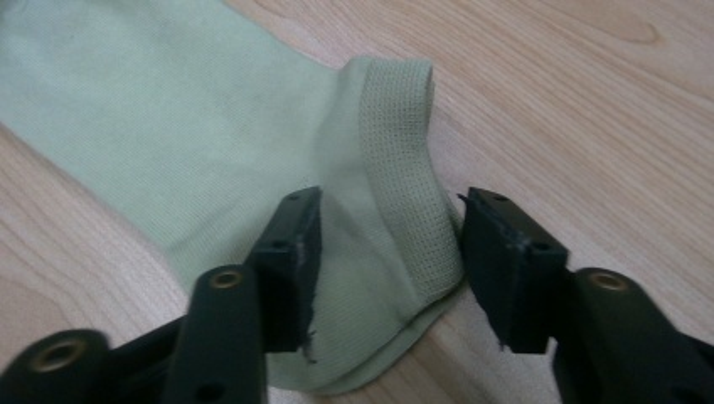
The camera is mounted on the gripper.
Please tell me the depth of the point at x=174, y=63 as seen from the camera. Approx. 12.8 centimeters.
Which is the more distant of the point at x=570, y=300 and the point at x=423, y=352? The point at x=423, y=352.
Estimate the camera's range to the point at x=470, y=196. Approx. 9.1 centimeters.
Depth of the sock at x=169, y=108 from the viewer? Approx. 12.4 centimeters.
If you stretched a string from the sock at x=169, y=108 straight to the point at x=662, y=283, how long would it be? Approx. 16.9 centimeters.
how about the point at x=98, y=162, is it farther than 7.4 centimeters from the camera Yes.
